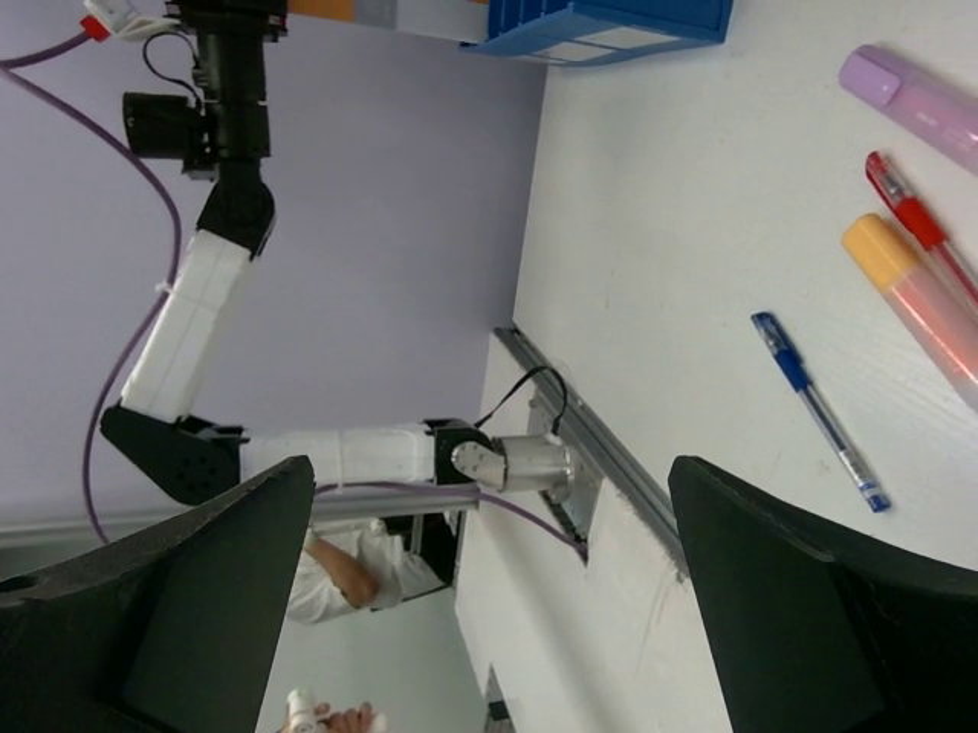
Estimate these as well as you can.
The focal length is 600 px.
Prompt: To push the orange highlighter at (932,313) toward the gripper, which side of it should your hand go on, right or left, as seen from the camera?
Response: Right

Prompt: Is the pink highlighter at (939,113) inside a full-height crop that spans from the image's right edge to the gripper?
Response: Yes

